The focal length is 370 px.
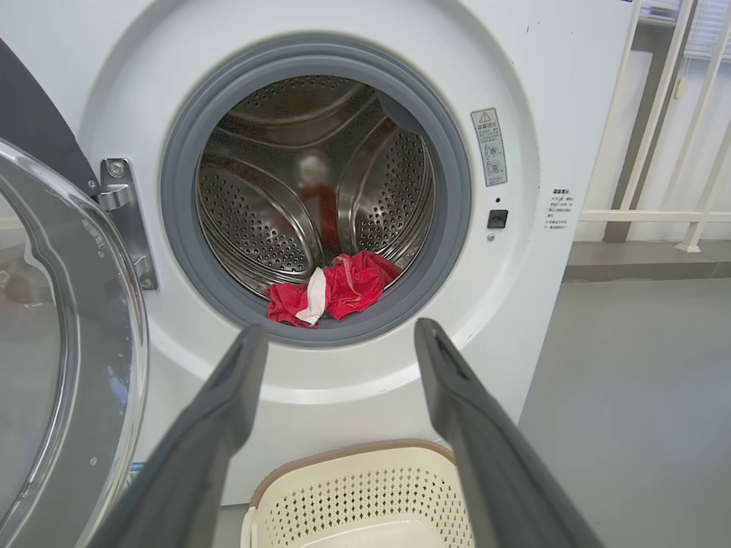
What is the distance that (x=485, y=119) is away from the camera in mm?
369

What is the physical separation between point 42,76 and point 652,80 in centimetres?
149.6

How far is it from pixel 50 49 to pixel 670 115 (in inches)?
61.92

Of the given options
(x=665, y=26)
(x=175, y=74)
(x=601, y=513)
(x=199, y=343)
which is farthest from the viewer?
(x=665, y=26)

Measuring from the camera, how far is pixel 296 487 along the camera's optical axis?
480 millimetres

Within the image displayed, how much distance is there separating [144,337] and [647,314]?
4.402ft

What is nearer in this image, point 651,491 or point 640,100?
point 651,491

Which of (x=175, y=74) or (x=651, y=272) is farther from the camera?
(x=651, y=272)

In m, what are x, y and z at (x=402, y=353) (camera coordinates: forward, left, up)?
(0.481, -0.045, -0.101)

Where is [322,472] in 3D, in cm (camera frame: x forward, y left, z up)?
(49.3, 5.8, -26.1)

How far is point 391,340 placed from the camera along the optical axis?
47.3 centimetres

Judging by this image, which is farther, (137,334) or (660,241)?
(660,241)

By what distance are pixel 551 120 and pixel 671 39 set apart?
114.4 cm

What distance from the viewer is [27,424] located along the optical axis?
0.246 metres

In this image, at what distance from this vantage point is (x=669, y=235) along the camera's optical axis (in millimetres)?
1425

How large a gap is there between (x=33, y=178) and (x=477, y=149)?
356 mm

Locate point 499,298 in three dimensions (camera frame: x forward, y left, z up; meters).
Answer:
(0.450, -0.157, -0.029)

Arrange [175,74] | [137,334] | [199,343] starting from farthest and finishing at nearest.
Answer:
[199,343], [175,74], [137,334]

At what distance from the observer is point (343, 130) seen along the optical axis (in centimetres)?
64.7

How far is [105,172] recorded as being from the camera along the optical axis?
0.327 m

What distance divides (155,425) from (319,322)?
23.6 cm

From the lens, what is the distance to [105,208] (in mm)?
315

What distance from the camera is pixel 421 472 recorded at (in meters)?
0.525
